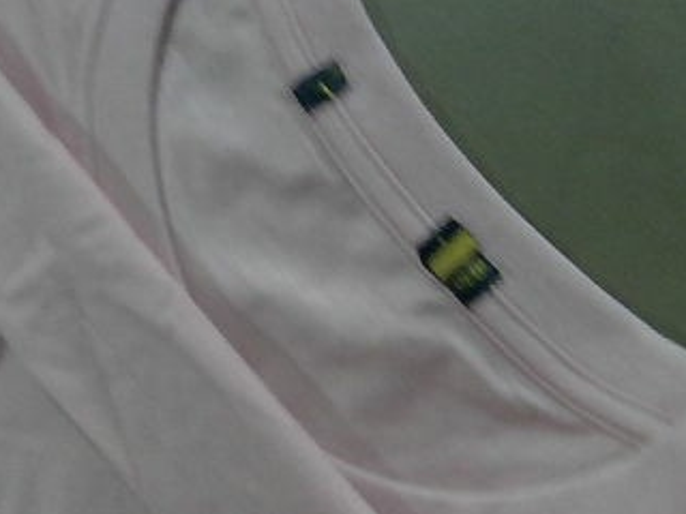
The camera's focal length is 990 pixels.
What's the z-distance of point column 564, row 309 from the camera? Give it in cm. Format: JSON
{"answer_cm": 22.7}
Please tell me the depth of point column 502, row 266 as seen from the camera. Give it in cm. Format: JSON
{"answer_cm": 22.8}
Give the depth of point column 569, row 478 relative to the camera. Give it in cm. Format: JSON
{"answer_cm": 22.9}
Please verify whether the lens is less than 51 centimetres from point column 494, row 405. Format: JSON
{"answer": true}
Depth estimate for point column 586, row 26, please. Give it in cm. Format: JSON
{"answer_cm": 22.4}
